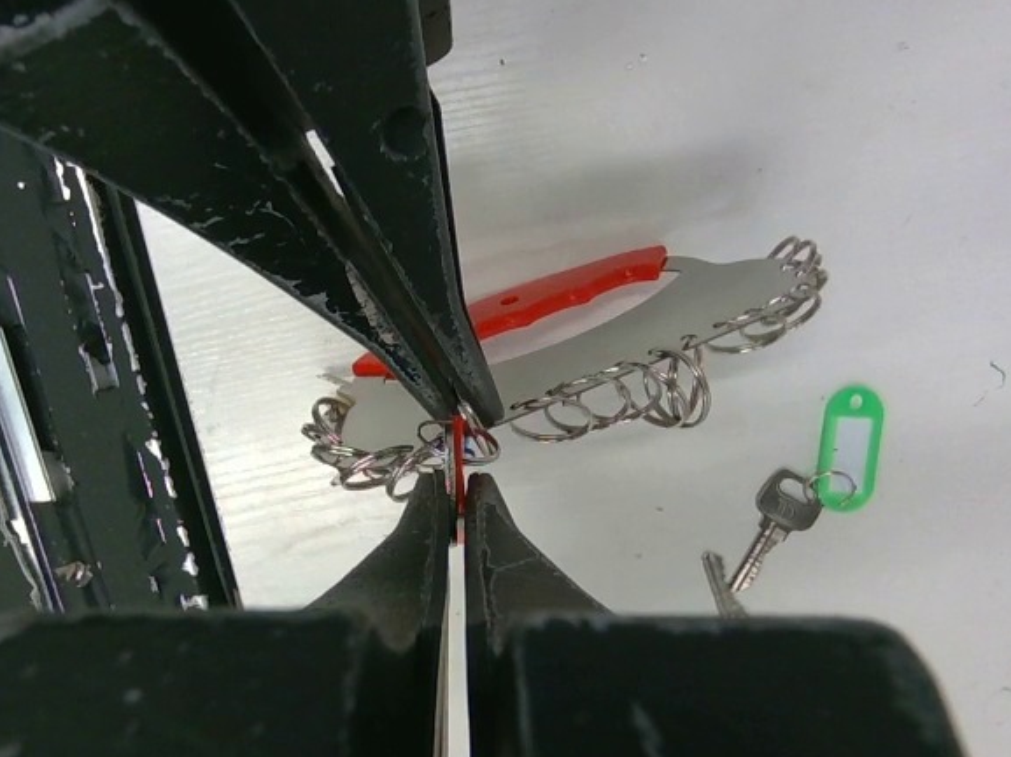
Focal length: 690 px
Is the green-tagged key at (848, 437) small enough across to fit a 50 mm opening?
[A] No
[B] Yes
[B]
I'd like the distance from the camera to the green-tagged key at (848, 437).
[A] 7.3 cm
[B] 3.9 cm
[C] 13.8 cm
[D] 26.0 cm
[D]
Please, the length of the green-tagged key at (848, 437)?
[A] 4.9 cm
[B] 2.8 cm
[A]
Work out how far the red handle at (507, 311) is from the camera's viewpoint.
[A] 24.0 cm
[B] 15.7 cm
[A]
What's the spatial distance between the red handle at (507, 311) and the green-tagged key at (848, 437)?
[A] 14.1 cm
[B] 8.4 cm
[A]
